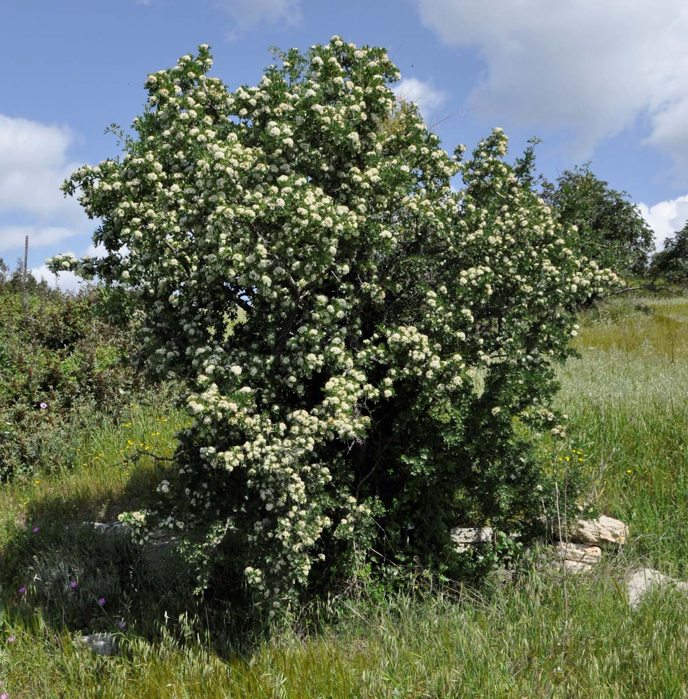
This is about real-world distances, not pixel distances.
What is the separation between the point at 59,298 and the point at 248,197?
8.32 m

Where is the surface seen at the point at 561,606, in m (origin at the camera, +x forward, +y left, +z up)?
(4.19, -1.52, -1.78)

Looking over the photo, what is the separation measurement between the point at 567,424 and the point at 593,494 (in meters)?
0.70

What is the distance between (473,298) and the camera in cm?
470

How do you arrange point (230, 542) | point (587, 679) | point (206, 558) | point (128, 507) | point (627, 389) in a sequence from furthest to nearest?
1. point (627, 389)
2. point (128, 507)
3. point (230, 542)
4. point (206, 558)
5. point (587, 679)

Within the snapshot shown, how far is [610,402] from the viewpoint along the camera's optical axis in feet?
26.1

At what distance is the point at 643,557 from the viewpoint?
5.16 m

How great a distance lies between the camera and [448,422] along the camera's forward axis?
493 centimetres

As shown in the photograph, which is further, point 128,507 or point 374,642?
point 128,507

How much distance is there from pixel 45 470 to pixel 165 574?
3.48 metres

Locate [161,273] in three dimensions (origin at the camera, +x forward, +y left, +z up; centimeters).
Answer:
(462, 140, 58)

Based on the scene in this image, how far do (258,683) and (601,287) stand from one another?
13.3 ft

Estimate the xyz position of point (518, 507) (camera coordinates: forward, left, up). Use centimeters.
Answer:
(508, -147, -133)

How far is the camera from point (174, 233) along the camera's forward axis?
4.55 m

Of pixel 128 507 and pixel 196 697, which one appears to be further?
pixel 128 507

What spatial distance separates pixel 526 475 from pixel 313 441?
6.40ft

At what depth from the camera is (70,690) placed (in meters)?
4.27

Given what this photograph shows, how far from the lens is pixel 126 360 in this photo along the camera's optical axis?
4977 millimetres

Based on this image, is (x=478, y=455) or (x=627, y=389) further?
(x=627, y=389)

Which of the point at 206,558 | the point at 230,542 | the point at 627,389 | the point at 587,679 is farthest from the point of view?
the point at 627,389

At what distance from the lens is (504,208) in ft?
16.8

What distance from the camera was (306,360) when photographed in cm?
420

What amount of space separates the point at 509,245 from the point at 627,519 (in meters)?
2.98
